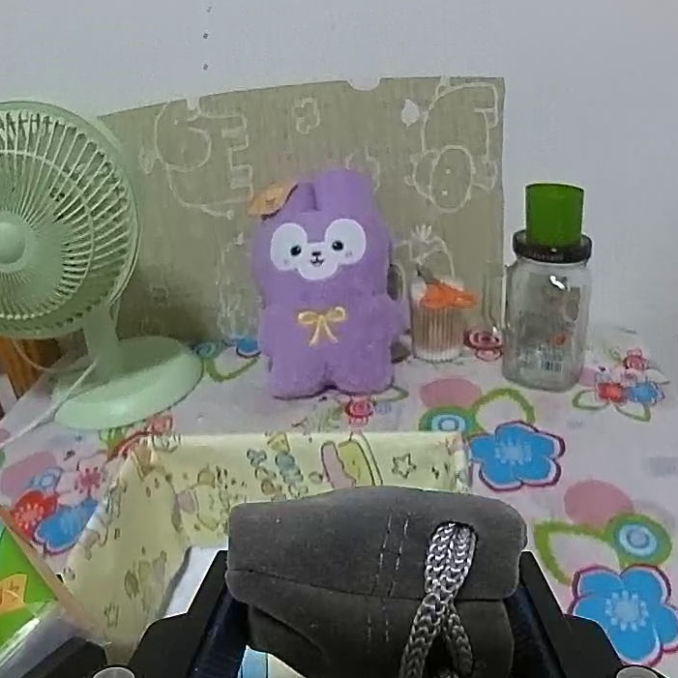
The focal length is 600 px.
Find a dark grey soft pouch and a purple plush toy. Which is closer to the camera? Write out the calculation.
Dark grey soft pouch: at (327, 574), depth ≈ 9.2 cm
Purple plush toy: at (332, 322), depth ≈ 53.5 cm
Compare the depths: 9.2 < 53.5
Closer: dark grey soft pouch
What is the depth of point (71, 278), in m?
0.433
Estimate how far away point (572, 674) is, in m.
0.073
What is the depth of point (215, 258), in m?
0.642
